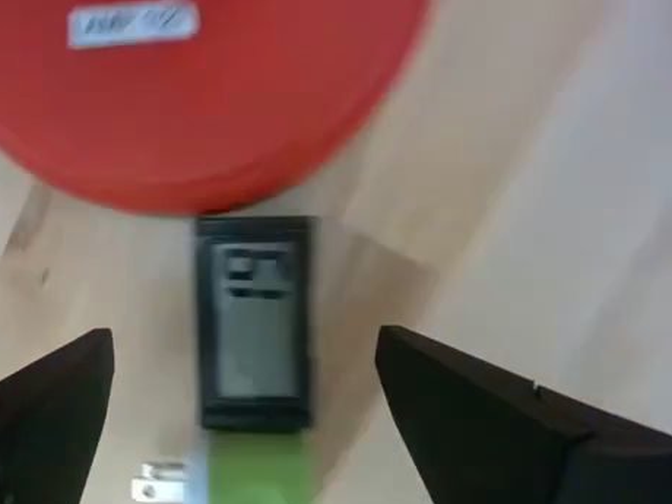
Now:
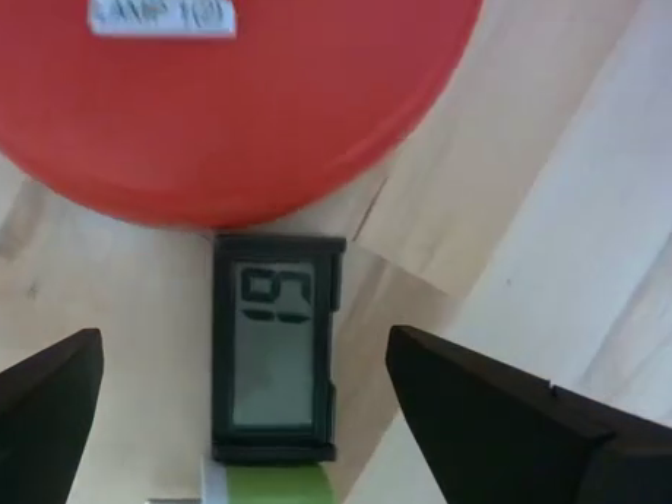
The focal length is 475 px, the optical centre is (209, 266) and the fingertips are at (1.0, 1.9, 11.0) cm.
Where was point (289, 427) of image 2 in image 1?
[272, 396]
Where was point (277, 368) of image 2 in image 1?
[259, 342]
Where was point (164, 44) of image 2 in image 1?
[137, 50]
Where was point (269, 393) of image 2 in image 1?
[253, 365]
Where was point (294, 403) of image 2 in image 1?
[276, 375]
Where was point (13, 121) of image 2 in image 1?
[12, 128]
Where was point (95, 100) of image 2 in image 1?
[78, 103]
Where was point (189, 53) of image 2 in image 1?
[156, 56]
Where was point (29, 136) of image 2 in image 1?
[26, 140]
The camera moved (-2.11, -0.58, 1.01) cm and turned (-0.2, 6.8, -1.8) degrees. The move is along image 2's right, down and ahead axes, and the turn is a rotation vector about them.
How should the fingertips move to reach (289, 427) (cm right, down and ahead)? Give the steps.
In image 1: (272, 396)
Lens distortion: small
Without the rotation = (272, 396) rotated by (0.2, -6.8, 1.8) degrees = (211, 394)
Parallax in x = 211 - 289 = -78 px
Pixels from centre = 211 - 209 = 2 px
Depth = (focal length * move right - pixels from centre * move ahead) / parallax = (475 * (-2.11) - 2 * 1.01) / (-78) = (-1002.25 - 2.02) / (-78) = -1004.27 / (-78) = 12.9 cm
Right of the camera = (x - centre x) * depth / focal length = (289 - 209) * 12.9 / 475 = 2.2 cm
Down from the camera = (y - centre y) * depth / focal length = (427 - 266) * 12.9 / 475 = 4.4 cm
From the fingertips = (right, down, depth) - fingertips = (2.2, 4.4, 12.9) - (1.0, 1.9, 11.0) = (1.2, 2.5, 1.9) cm
Would the fingertips close on that exact spot? no
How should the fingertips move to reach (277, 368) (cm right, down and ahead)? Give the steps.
In image 1: (259, 342)
Lens distortion: small
Without the rotation = (259, 342) rotated by (0.2, -6.8, 1.8) degrees = (200, 341)
Parallax in x = 200 - 277 = -77 px
Pixels from centre = 200 - 209 = -9 px
Depth = (focal length * move right - pixels from centre * move ahead) / parallax = (475 * (-2.11) - (-9) * 1.01) / (-77) = (-1002.25 - (-9.09)) / (-77) = -993.16 / (-77) = 12.9 cm
Right of the camera = (x - centre x) * depth / focal length = (277 - 209) * 12.9 / 475 = 1.8 cm
Down from the camera = (y - centre y) * depth / focal length = (368 - 266) * 12.9 / 475 = 2.8 cm
From the fingertips = (right, down, depth) - fingertips = (1.8, 2.8, 12.9) - (1.0, 1.9, 11.0) = (0.8, 0.9, 1.9) cm
Would the fingertips close on that exact spot? no
